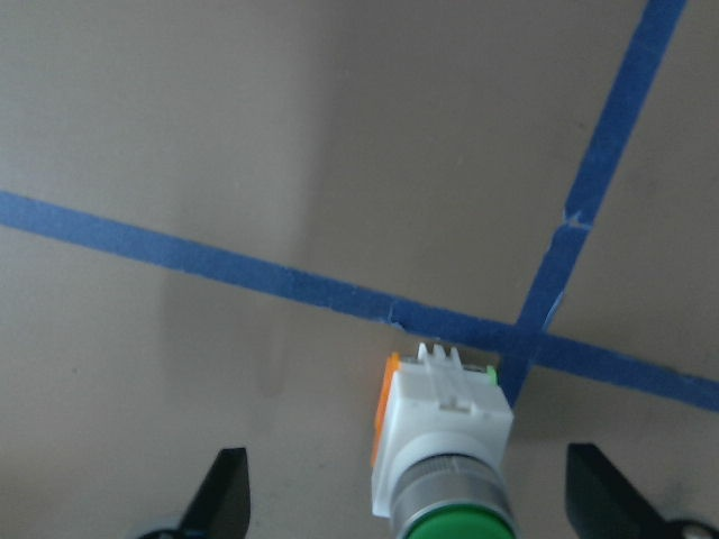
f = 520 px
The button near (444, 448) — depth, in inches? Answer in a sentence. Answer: The camera is separated from the button near (444, 448) by 4.7 in.
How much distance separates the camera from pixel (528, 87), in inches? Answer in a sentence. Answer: Relative to the camera, pixel (528, 87) sits at a depth of 5.3 in.
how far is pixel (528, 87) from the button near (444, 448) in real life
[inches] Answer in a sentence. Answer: The button near (444, 448) and pixel (528, 87) sit about 3.7 in from each other.
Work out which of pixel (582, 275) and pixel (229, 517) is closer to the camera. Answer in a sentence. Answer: Between pixel (582, 275) and pixel (229, 517), the one closer to the camera is pixel (229, 517).
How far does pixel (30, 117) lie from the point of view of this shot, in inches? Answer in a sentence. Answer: Along the camera's viewing axis, pixel (30, 117) is 5.4 in out.
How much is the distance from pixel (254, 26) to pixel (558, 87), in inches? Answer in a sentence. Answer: The distance of pixel (254, 26) from pixel (558, 87) is about 3.1 in.
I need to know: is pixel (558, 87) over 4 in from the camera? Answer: yep
